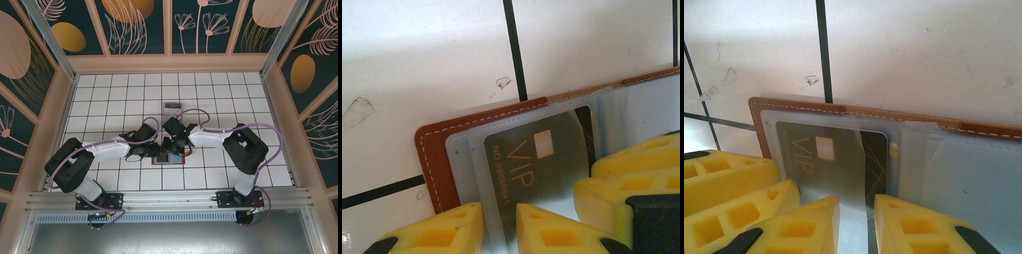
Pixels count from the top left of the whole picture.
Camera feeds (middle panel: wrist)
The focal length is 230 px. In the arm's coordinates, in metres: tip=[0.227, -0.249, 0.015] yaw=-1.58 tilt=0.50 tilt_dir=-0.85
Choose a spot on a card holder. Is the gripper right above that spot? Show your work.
Card holder: pixel (434, 165)
Where the gripper would land: (498, 213)
Error right in the picture ≈ -0.024 m
Error up in the picture ≈ 0.022 m
Picture right, in the arm's axes = (cos(yaw), sin(yaw)) = (cos(-1.58), sin(-1.58)) = (-0.009, -1.000)
Picture up, in the arm's axes = (-sin(yaw), cos(yaw)) = (1.000, -0.009)
Move = error right · picture right + error up · picture up = -0.024 · (-0.009, -1.000) + 0.022 · (1.000, -0.009) = (0.022, 0.024) m
New position = tip + move = (0.227, -0.249) + (0.022, 0.024) = (0.249, -0.225) m
Distance to move = √(0.022² + 0.024²) = 0.033 m
Lined up (within 0.02 m)? 0.033 ≥ 0.02, so no
